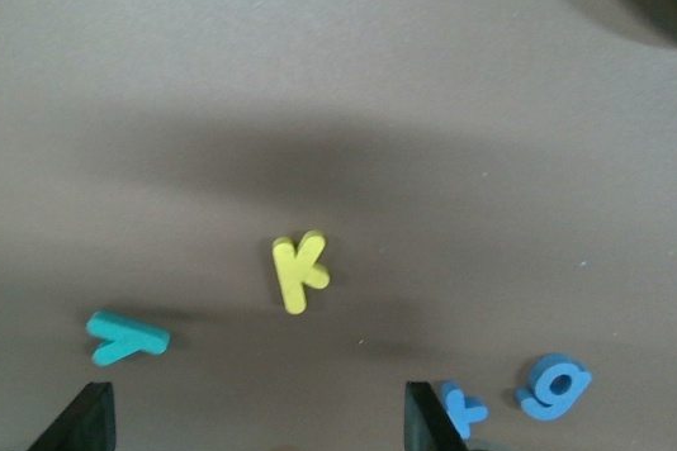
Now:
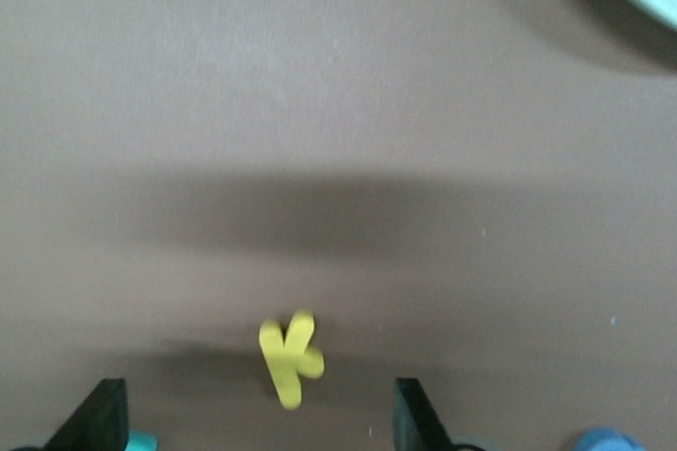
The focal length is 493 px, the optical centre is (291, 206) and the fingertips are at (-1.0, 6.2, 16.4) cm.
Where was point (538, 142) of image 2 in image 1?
[545, 97]
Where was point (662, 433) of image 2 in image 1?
[607, 361]
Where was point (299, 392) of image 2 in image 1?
[304, 301]
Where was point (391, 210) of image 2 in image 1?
[402, 151]
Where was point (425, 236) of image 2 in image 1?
[431, 175]
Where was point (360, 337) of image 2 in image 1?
[363, 257]
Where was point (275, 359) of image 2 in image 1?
[285, 269]
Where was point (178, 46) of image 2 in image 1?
out of view
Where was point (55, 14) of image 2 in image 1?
out of view
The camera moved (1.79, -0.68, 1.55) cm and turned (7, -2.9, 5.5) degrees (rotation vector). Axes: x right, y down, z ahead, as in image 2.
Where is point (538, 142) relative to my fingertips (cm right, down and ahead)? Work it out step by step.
Match in image 1: (545, 97)
Lens distortion: small
Without the rotation = (545, 97) rotated by (-7, 2.9, -5.5) degrees = (562, 132)
Parallax in x = 562 - 538 = 24 px
Pixels from centre = 562 - 291 = 271 px
Depth = (focal length · move right - pixels from centre · move ahead) / parallax = (493 · 1.79 - 271 · 1.55) / 24 = (882.47 - 420.05) / 24 = 462.42 / 24 = 19.3 cm
Right of the camera = (x - centre x) · depth / focal length = (538 - 291) · 19.3 / 493 = 9.7 cm
Down from the camera = (y - centre y) · depth / focal length = (142 - 206) · 19.3 / 493 = -2.5 cm
Offset = (right, down, depth) - fingertips = (9.7, -2.5, 19.3) - (-1.0, 6.2, 16.4) = (10.7, -8.7, 2.9) cm
Would closing now pinch that exact spot? no
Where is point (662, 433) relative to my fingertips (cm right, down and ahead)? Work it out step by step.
Match in image 1: (607, 361)
Lens distortion: small
Without the rotation = (607, 361) rotated by (-7, 2.9, -5.5) degrees = (677, 402)
Parallax in y = 402 - 433 = -31 px
Pixels from centre = 402 - 206 = 196 px
Depth = (focal length · move down - pixels from centre · move ahead) / parallax = (493 · (-0.68) - 196 · 1.55) / (-31) = (-335.24 - 303.8) / (-31) = -639.04 / (-31) = 20.6 cm
Right of the camera ≈ 15.7 cm
Down from the camera ≈ 9.6 cm
Offset = (right, down, depth) - fingertips = (15.7, 9.6, 20.6) - (-1.0, 6.2, 16.4) = (16.7, 3.4, 4.2) cm
Would closing now pinch that exact spot? no
